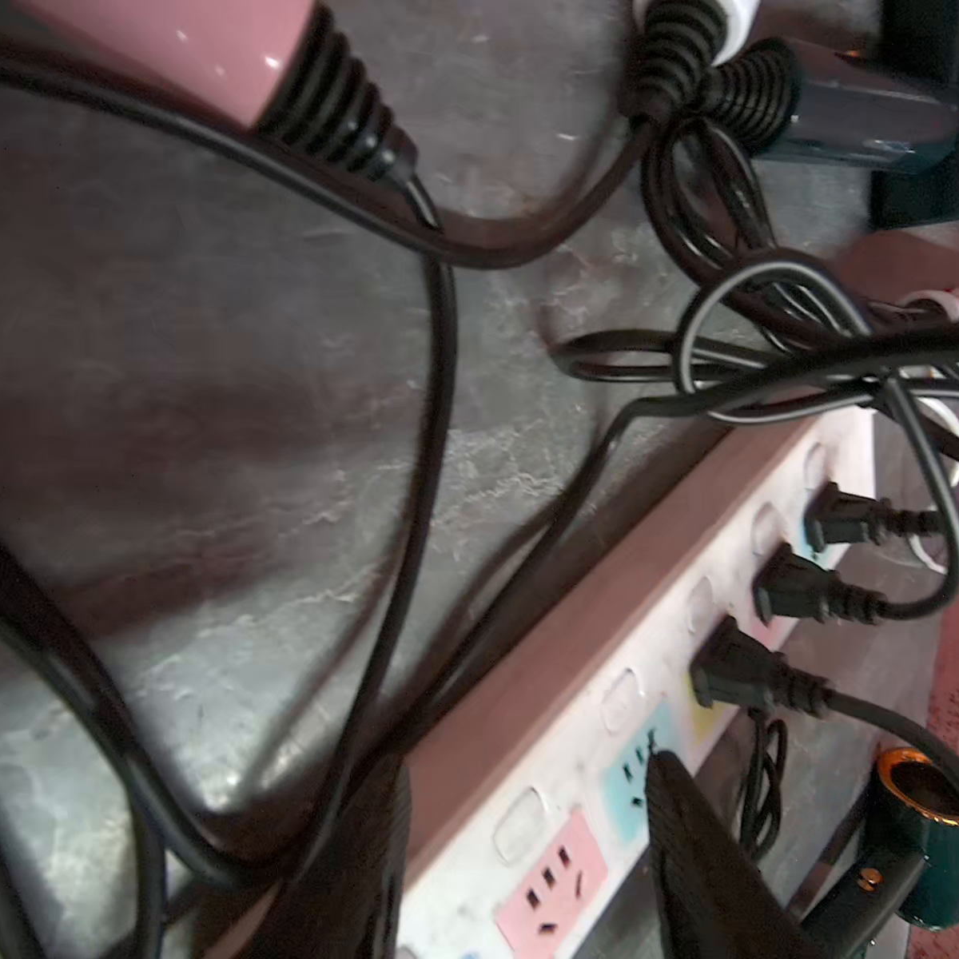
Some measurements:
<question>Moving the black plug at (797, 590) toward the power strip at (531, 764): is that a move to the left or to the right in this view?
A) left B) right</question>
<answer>A</answer>
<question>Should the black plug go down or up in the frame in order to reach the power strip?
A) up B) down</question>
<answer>B</answer>
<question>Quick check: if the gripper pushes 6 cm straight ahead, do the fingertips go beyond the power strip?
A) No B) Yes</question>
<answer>B</answer>
